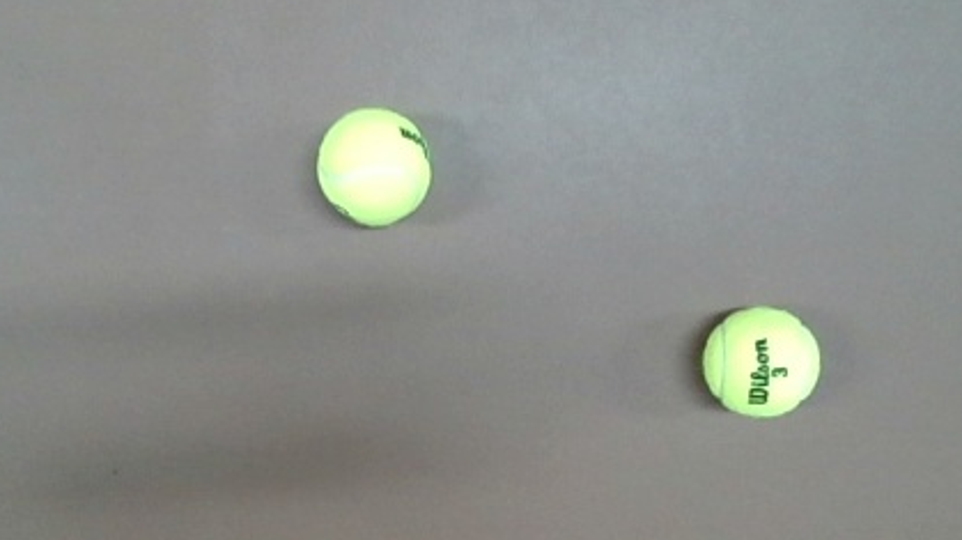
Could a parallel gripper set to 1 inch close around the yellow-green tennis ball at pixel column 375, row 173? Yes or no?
No

